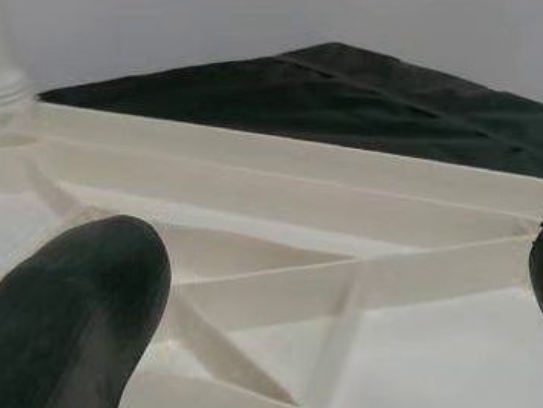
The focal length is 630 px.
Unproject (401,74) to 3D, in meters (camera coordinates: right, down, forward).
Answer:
(0.139, -0.139, 0.666)

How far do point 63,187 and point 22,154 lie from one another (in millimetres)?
42

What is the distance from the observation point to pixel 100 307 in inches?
2.97

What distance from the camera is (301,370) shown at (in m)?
0.250

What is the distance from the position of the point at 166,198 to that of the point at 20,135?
0.407ft

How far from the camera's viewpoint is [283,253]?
0.332m

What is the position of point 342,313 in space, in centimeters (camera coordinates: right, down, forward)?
(3.2, 4.9, 27.8)

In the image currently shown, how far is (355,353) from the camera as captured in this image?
0.258m

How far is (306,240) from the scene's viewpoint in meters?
0.346

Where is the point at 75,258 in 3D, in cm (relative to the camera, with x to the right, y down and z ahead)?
(-2.5, 0.7, 8.1)

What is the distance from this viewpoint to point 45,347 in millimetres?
65

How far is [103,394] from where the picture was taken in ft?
0.251

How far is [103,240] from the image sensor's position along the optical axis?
8.8cm

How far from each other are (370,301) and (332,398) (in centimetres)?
6.0

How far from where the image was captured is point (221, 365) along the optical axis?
0.257 m
